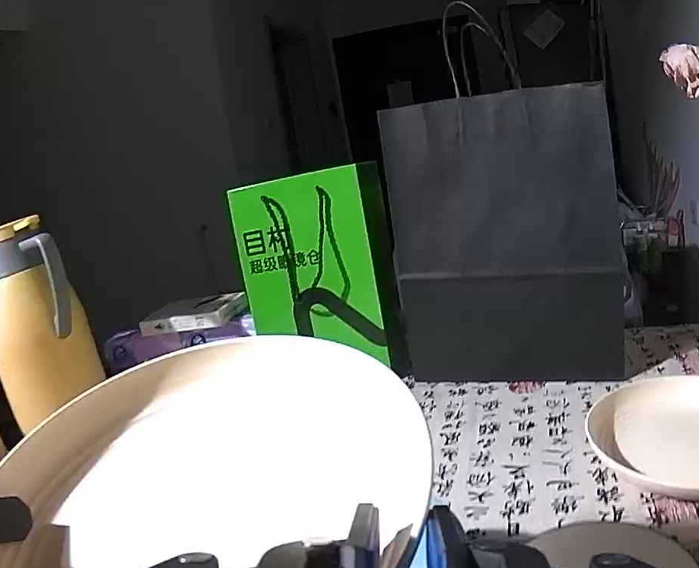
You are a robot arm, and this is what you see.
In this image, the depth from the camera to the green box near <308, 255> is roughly 69.3 centimeters.
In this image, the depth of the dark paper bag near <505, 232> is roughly 60.4 centimeters.
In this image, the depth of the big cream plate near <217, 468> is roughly 20.7 centimeters.
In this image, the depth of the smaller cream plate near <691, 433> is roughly 44.5 centimeters.
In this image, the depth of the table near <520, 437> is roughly 51.6 centimeters.
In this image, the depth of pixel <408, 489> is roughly 14.8 centimeters.
